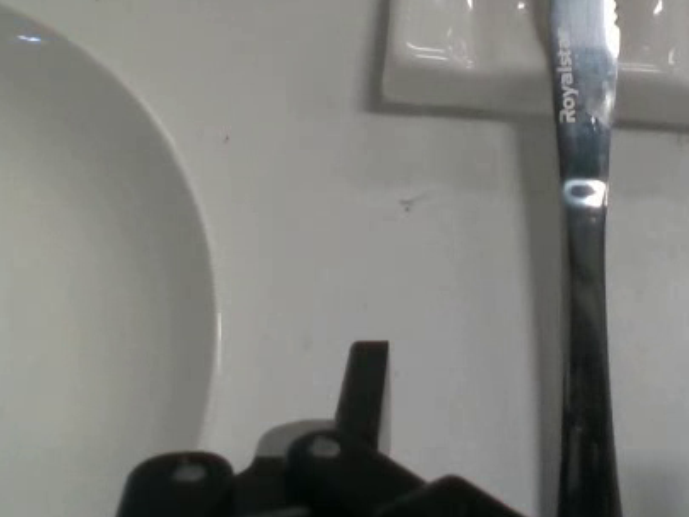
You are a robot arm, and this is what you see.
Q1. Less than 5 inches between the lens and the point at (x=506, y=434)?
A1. No

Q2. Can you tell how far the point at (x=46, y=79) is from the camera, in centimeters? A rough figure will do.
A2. 27 centimeters from the camera.

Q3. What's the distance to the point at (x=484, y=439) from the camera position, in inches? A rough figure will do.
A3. Maybe 10 inches.

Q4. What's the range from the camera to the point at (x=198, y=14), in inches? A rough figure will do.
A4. Approximately 11 inches.

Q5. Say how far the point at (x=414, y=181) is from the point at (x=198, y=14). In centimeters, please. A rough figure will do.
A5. About 8 centimeters apart.

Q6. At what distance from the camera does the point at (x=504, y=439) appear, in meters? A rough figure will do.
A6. About 0.26 meters from the camera.

